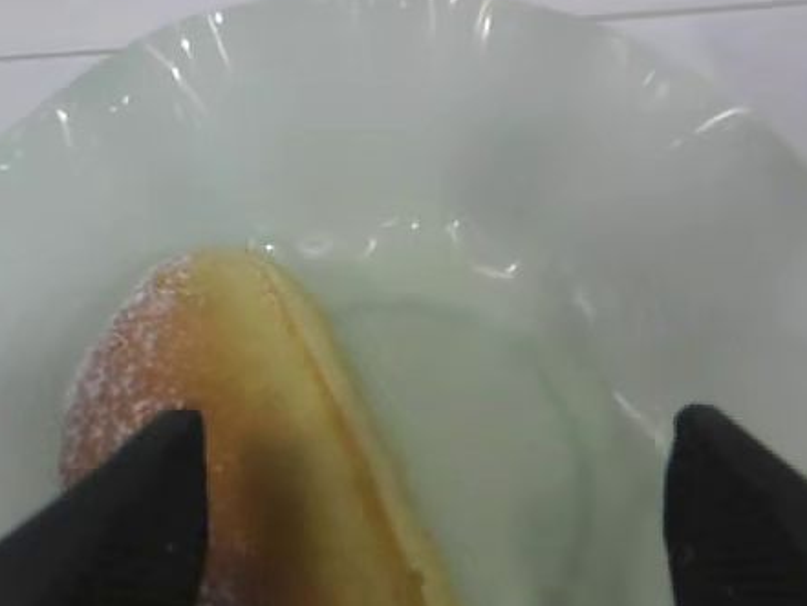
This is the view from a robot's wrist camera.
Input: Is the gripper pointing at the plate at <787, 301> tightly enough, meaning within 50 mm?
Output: no
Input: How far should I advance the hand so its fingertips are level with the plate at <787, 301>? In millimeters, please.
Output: ~91 mm
